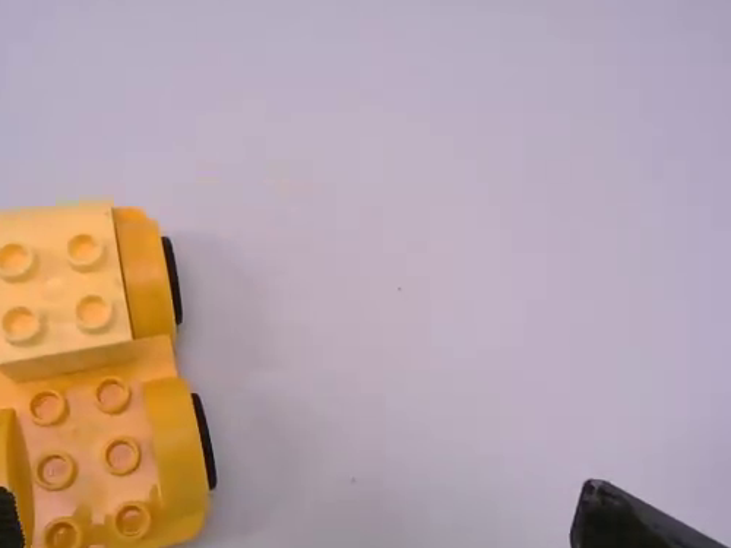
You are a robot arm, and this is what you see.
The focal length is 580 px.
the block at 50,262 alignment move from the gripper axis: Left 6 centimetres, up 2 centimetres.
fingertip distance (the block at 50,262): 9 centimetres.
